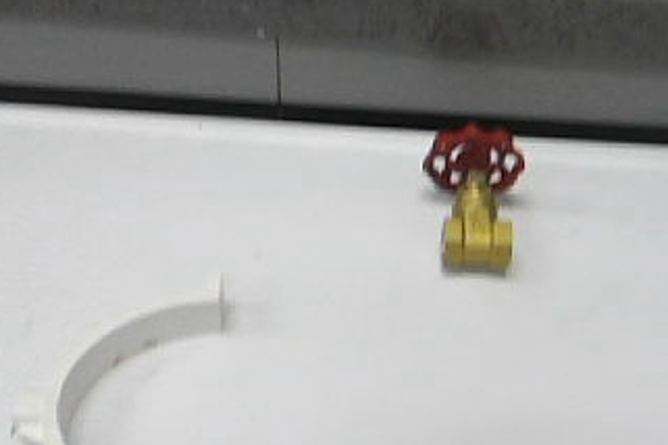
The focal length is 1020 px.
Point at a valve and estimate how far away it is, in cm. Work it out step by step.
Pixel: (475, 163)
Edge pixels: (468, 270), (476, 124)
Span in the image = sqrt((476 - 468)^2 + (270 - 124)^2) = 146 px
True span ≈ 7.4 cm
Distance from the camera = focal length * true span / span in the image = 1020 * 7.4 / 146 = 51.7 cm
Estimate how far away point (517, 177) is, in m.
0.531
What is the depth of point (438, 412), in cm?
43.4
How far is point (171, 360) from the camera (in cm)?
44.4
